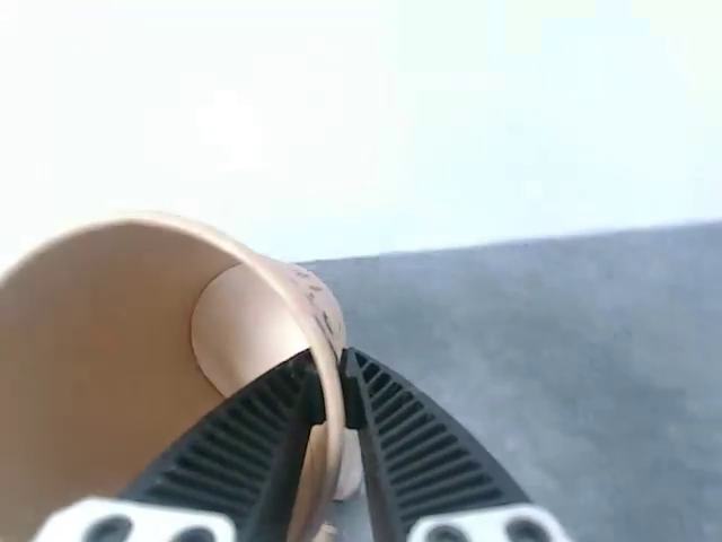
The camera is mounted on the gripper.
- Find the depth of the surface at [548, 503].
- 13.0 in
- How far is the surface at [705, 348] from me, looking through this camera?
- 14.3 in
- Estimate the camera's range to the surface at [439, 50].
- 13.8 in
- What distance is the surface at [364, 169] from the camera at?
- 16.6 in
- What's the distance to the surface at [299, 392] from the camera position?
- 4.4 in
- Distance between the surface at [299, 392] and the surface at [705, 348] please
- 14.3 in
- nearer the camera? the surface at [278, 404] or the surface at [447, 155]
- the surface at [278, 404]
